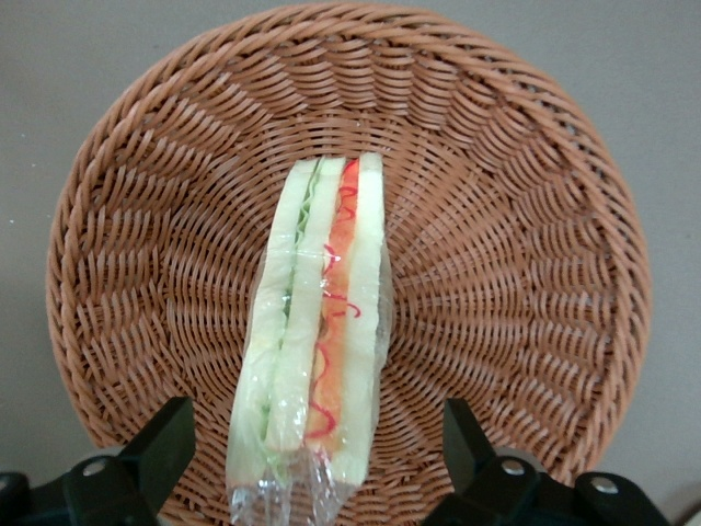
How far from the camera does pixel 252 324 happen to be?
163mm

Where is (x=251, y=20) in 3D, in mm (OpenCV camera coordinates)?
(-43, -105, 179)

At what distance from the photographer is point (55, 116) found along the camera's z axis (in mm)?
247

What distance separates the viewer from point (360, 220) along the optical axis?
7.34 inches

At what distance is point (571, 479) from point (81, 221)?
0.27 m

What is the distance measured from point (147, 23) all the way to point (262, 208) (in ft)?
0.40

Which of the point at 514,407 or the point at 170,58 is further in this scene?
the point at 514,407

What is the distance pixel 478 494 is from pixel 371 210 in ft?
0.41

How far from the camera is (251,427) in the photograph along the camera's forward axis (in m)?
0.14

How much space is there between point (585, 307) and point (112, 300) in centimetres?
24.9

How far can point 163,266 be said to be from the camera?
0.25m

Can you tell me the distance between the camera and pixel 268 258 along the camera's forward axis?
0.18 m

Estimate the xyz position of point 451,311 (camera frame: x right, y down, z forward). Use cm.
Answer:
(5.6, 2.4, 24.2)

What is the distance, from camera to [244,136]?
232 mm

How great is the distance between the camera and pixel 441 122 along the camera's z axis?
0.22 metres

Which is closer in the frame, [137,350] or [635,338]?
[635,338]

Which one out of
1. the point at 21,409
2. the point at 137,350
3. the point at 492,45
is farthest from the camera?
the point at 21,409

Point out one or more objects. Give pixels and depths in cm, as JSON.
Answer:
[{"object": "basket", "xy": [514, 252], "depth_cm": 23.5}, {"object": "sandwich", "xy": [318, 329], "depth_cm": 15.9}]
